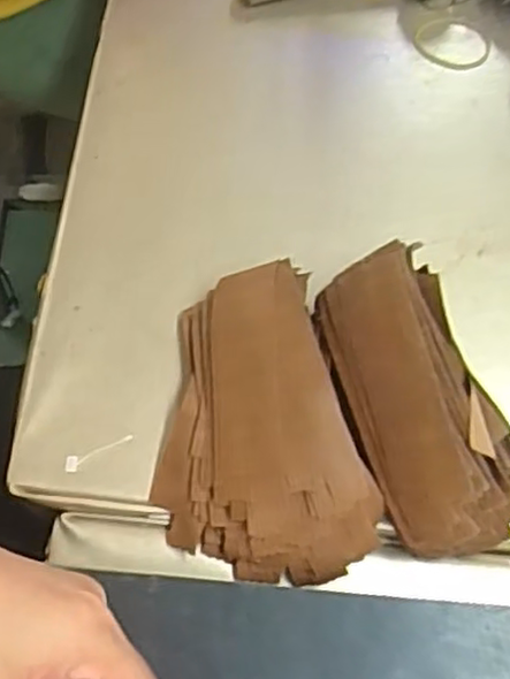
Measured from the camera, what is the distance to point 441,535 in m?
0.34

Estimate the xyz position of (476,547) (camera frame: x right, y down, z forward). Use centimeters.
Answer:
(9.4, 9.0, 35.2)

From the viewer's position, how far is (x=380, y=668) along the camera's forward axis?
0.32m

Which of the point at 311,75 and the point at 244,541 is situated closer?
the point at 244,541

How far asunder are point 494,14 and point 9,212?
851 mm

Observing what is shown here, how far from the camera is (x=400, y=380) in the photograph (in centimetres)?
34.5

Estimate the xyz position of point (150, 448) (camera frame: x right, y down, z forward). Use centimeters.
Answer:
(-5.1, 5.1, 36.3)

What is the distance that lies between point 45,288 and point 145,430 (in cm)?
10.0

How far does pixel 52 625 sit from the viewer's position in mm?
251

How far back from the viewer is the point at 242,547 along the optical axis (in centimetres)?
34.2

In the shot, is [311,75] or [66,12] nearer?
[311,75]

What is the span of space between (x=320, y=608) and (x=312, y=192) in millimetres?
225

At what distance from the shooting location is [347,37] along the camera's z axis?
496 mm

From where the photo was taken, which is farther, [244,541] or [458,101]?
[458,101]

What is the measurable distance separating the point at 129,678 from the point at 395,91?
1.199 feet

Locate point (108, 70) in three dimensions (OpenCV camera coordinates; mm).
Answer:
(-96, -174, 488)

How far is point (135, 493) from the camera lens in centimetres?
35.6

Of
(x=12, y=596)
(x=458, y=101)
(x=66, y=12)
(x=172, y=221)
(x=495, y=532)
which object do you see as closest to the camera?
(x=12, y=596)

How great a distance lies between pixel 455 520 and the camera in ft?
1.10

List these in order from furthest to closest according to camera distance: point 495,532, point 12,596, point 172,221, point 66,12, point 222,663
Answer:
1. point 66,12
2. point 172,221
3. point 495,532
4. point 222,663
5. point 12,596

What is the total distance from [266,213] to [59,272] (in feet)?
0.39

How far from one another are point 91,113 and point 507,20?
0.892 ft

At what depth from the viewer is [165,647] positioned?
31.6cm
